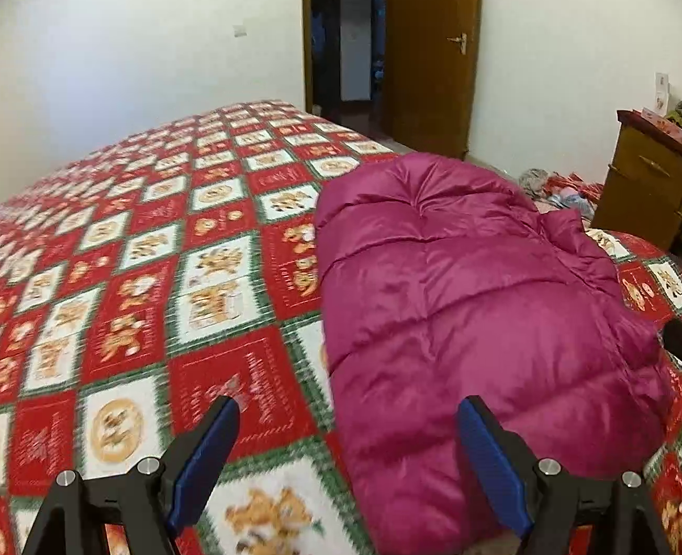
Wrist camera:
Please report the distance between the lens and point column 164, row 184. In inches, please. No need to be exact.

18 inches.

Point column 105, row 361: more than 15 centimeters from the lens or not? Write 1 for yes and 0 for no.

1

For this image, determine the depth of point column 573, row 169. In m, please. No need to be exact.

1.44 meters.

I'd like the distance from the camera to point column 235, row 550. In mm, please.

110 millimeters.

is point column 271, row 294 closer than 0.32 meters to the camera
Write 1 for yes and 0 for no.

1

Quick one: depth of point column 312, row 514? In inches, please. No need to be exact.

5 inches.

